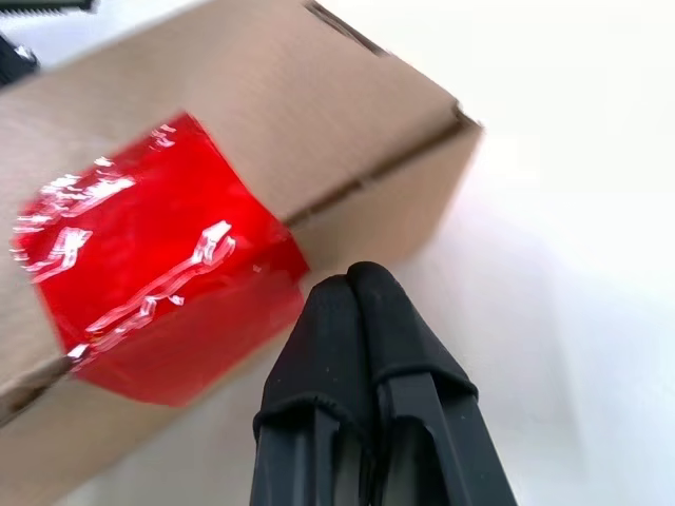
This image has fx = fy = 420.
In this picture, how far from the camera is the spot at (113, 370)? 7.4 centimeters
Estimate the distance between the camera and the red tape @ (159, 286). 7.6 centimeters
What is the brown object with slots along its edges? A cardboard box
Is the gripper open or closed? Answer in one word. Closed
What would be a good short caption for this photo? Black gripper beside a cardboard box with a shiny red patch
